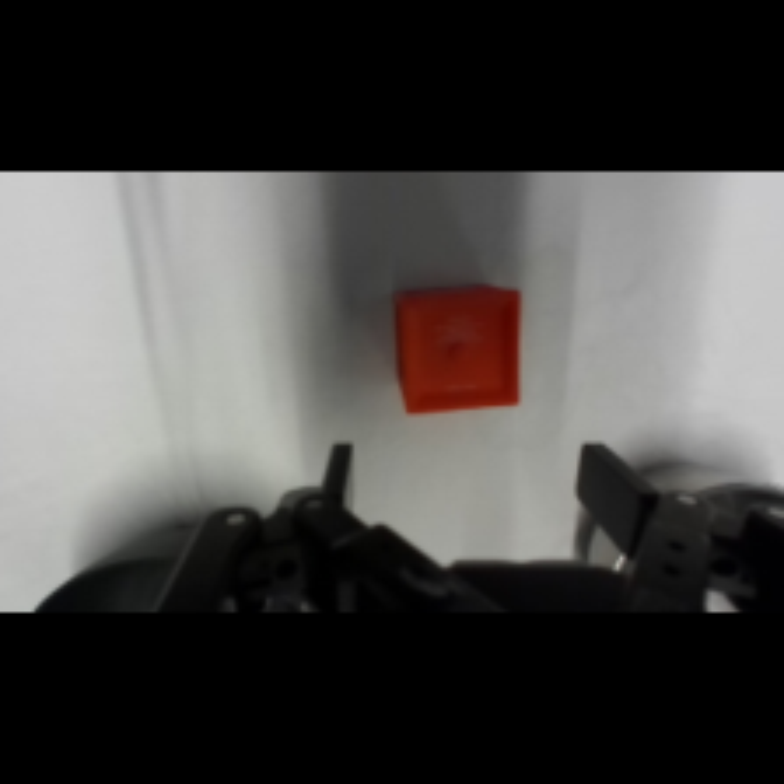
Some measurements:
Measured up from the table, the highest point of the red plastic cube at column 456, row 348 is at 5 centimetres.
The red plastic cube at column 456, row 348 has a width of 6 centimetres.
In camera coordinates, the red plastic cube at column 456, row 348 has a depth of 20 centimetres.
